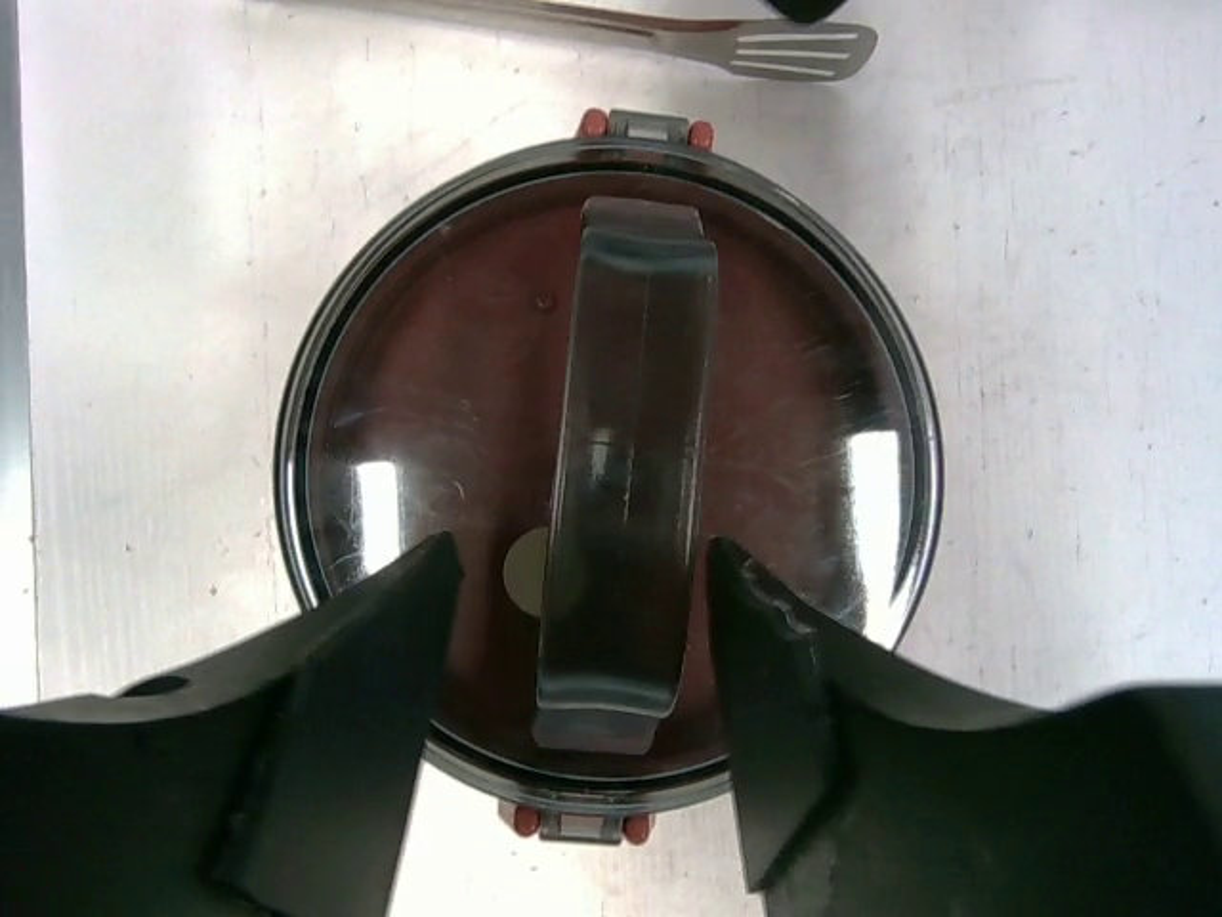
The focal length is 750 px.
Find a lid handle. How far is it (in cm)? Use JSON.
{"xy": [625, 495], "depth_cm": 12.2}
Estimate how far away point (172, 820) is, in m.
0.056
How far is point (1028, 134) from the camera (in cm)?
32.0
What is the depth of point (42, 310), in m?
0.296
